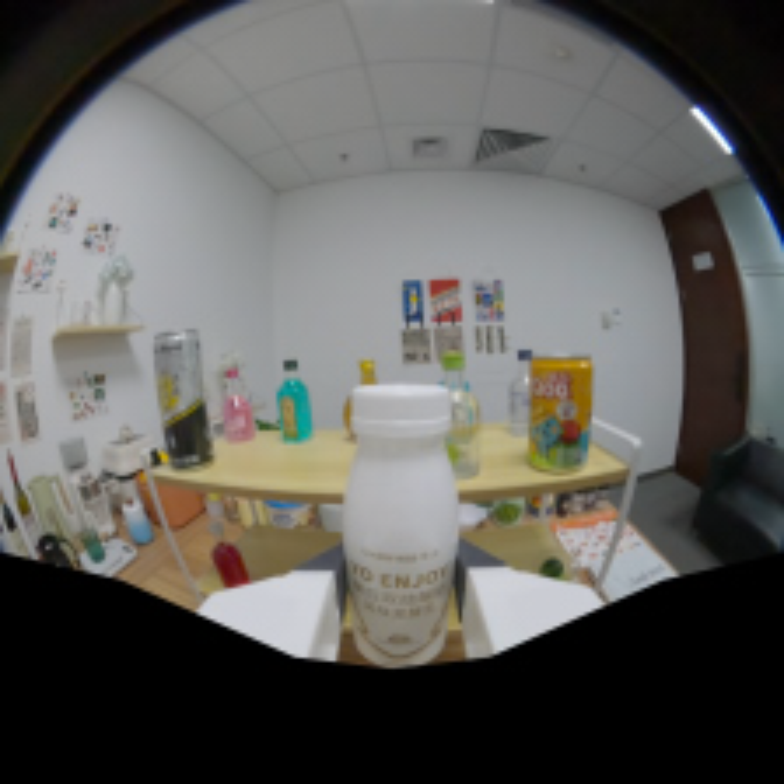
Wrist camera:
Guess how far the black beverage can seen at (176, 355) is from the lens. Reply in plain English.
Depth: 24 centimetres.
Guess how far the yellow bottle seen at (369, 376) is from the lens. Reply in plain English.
Approximately 34 centimetres.
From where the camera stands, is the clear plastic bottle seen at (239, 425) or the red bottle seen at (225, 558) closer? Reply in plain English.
That would be the red bottle.
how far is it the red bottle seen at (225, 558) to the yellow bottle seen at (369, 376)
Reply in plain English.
That's roughly 27 centimetres.
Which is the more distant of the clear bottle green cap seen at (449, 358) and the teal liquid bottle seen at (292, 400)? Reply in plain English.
I'd go with the teal liquid bottle.
